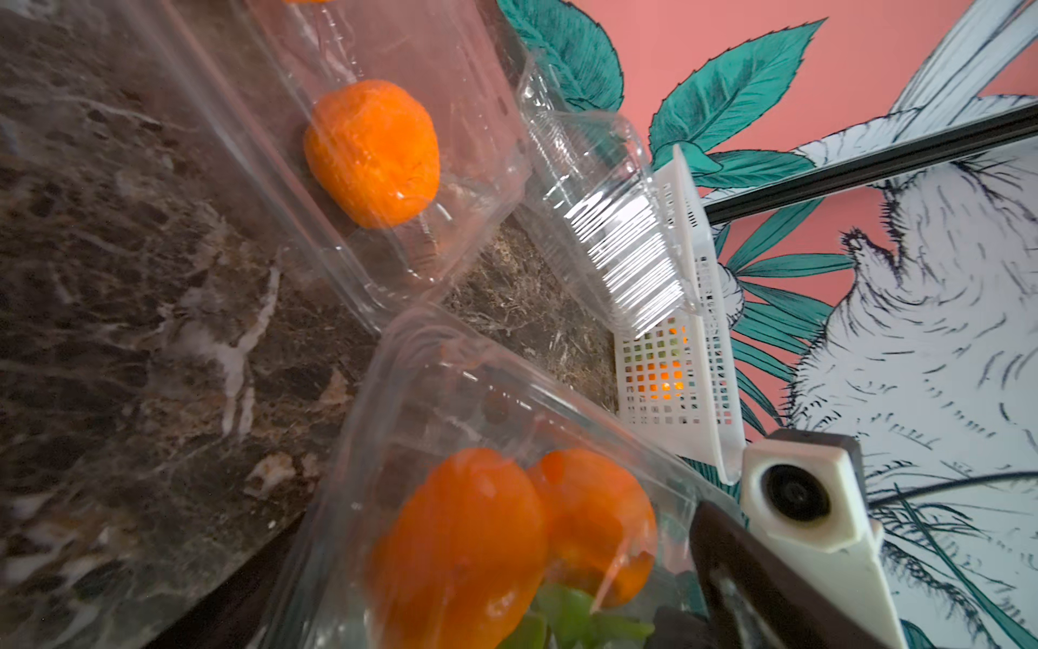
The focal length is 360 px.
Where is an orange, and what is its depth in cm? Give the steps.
Pixel: (369, 140)
Endpoints: (314, 175), (435, 134)
Apparent size = √((435 − 314)² + (175 − 134)²) = 128 px
Physical size ≈ 5.4 cm
Depth = focal length × physical size ÷ apparent size = 360 × 5.4 ÷ 128 = 15.2 cm
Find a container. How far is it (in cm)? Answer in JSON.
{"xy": [257, 57], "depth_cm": 15.3}
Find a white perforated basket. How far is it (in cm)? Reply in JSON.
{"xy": [665, 363], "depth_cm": 38.4}
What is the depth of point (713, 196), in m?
0.69
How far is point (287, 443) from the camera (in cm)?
13.9
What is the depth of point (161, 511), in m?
0.11
